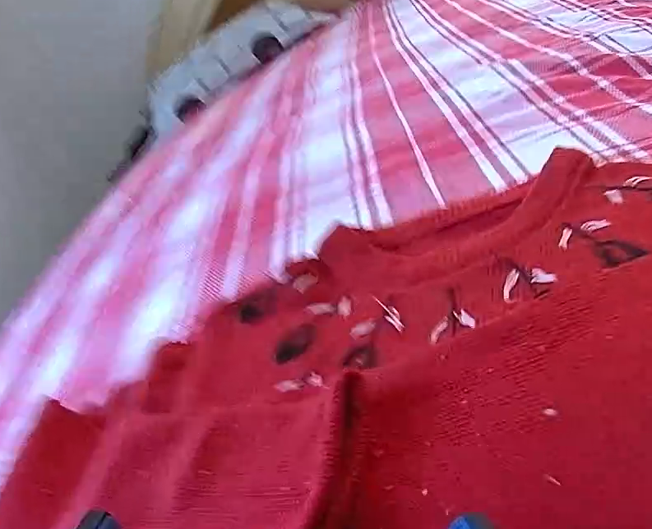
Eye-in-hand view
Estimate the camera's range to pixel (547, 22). 51.6 centimeters
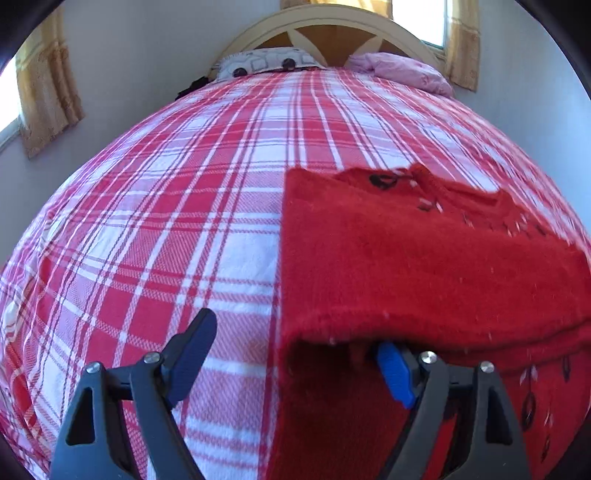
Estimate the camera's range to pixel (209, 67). 122.8 centimeters
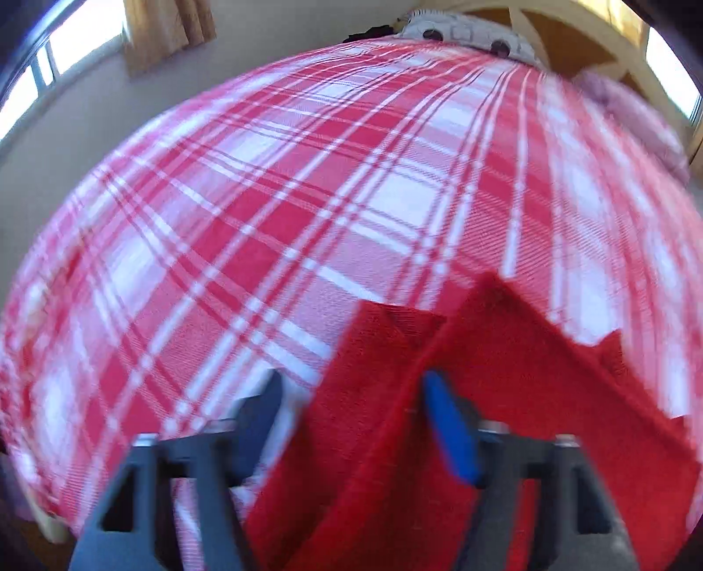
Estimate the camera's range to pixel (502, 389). 11.3 centimeters
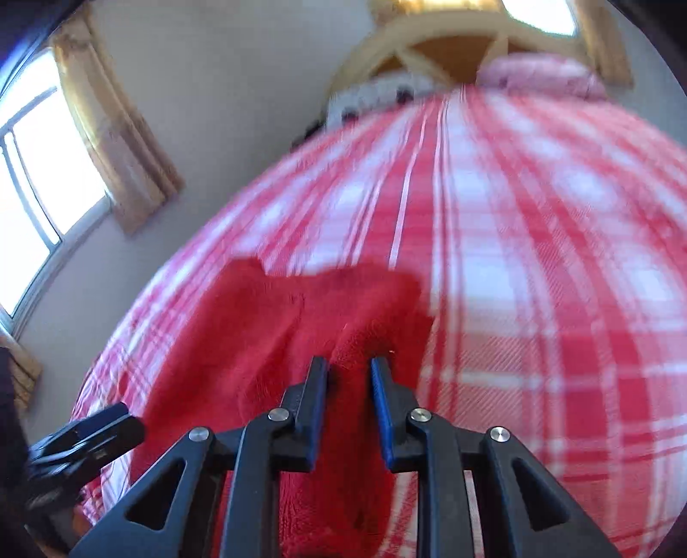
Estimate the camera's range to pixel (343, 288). 14.7 centimeters
